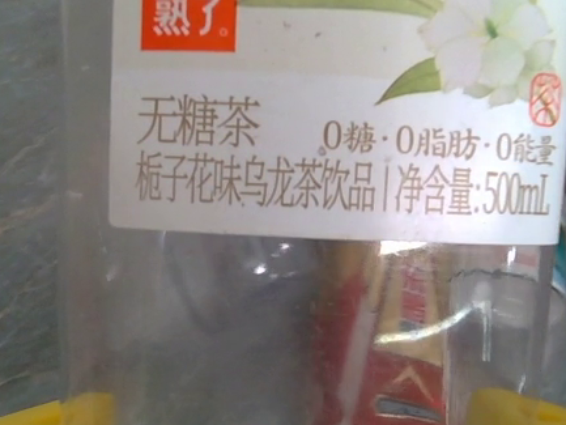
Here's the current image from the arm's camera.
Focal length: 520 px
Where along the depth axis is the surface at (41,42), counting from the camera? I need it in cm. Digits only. 35.3
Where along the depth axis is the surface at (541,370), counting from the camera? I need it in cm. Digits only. 30.2
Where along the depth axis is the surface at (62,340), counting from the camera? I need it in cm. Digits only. 25.8
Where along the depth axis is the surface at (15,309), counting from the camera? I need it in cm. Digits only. 26.3
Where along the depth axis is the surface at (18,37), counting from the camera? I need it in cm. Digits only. 35.1
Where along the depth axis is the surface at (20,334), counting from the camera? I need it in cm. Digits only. 25.7
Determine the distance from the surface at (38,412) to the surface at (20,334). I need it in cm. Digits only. 20.3
